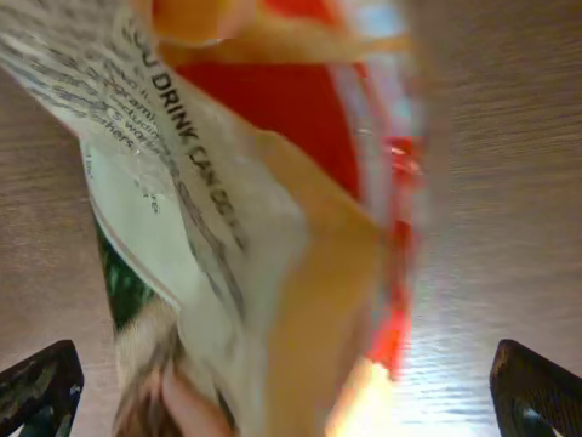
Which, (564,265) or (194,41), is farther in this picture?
(564,265)

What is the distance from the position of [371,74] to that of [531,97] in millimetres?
88

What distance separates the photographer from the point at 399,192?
216mm

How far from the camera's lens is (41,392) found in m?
0.07

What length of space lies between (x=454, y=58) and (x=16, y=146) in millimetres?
235

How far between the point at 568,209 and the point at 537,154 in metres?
0.04

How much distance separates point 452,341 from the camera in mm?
231

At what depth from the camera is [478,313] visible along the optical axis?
0.750 feet

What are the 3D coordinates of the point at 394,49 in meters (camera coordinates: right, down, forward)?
(0.054, -0.088, 0.203)

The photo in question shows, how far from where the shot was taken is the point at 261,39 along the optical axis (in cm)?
20.0

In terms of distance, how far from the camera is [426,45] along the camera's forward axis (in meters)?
0.20

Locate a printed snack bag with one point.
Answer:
[258,208]

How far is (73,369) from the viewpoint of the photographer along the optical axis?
3.25 inches

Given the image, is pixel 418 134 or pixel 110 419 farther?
pixel 110 419

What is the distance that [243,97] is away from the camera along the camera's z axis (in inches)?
7.83

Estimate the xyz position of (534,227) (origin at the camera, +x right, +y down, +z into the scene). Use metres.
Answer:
(0.138, 0.005, 0.221)

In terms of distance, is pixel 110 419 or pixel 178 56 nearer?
pixel 178 56

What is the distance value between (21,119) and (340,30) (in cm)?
17.2
